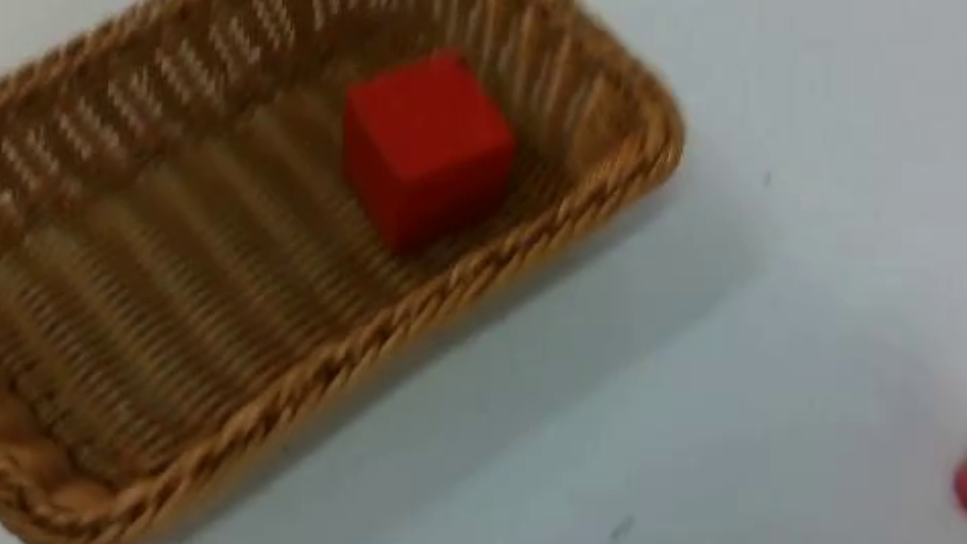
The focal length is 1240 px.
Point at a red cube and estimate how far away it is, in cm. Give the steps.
Position in the image: (428, 146)
Edge pixels: (391, 71), (463, 225)
Apparent size = √((463 − 391)² + (225 − 71)²) = 170 px
Actual size ≈ 6.7 cm
Depth = focal length × actual size / apparent size = 1240 × 6.7 / 170 = 48.9 cm
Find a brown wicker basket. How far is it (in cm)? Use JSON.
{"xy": [101, 37], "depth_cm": 50.0}
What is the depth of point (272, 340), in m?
0.49
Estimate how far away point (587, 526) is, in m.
0.46
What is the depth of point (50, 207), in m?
0.52
